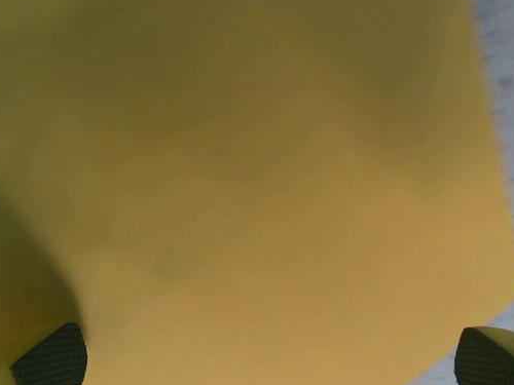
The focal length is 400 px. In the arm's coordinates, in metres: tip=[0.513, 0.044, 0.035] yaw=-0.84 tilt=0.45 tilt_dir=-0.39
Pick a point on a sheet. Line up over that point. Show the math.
Sheet: pixel (244, 187)
Going straight down, the gripper lands at: (243, 305)
Offset right in the image ~ 0.001 m
Offset up in the image ~ 0.033 m
Image right, in the arm's axes = (cos(yaw), sin(yaw)) = (cos(-0.84), sin(-0.84)) = (0.667, -0.745)
Image up, in the arm's axes = (-sin(yaw), cos(yaw)) = (0.745, 0.667)
Move = offset right * image right + offset up * image up = 0.001 * (0.667, -0.745) + 0.033 * (0.745, 0.667) = (0.025, 0.021) m
New position = tip + move = (0.513, 0.044) + (0.025, 0.021) = (0.538, 0.065) m
Length of the move = sqrt(0.025**2 + 0.021**2) = 0.033 m
Lined up already (within 0.02 m)? 0.033 >= 0.02, so no
